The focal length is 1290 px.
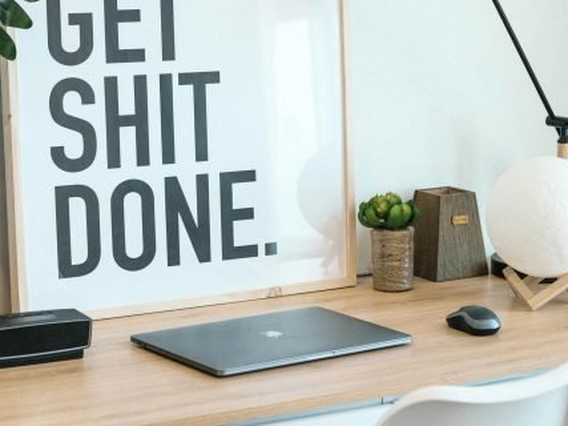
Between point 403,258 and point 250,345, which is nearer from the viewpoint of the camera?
point 250,345

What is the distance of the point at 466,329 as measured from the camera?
6.71ft

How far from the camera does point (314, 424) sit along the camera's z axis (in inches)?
69.6

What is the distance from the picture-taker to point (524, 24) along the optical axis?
258 cm

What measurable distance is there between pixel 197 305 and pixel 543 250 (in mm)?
601

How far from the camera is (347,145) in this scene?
237 cm

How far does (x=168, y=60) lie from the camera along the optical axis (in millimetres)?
2178

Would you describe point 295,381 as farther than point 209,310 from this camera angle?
No

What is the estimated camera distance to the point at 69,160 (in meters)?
2.11

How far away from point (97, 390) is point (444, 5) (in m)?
1.11

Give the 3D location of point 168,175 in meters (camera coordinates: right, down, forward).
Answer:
(-0.20, -0.06, 2.19)

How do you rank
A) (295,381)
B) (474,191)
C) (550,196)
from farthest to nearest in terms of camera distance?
(474,191), (550,196), (295,381)

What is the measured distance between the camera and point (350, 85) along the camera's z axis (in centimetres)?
237

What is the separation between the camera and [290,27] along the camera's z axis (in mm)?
2295

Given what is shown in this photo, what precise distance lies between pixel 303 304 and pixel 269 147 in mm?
285

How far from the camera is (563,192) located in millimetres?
2191

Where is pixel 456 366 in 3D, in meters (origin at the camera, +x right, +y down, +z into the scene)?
(0.25, 0.22, 1.88)

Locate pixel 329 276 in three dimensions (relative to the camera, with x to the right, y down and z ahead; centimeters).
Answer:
(8, 12, 237)

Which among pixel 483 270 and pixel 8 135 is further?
pixel 483 270

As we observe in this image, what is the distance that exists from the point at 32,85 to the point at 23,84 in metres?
0.02

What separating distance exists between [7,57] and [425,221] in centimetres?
89

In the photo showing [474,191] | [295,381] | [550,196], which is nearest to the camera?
[295,381]

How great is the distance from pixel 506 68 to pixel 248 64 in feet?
1.95
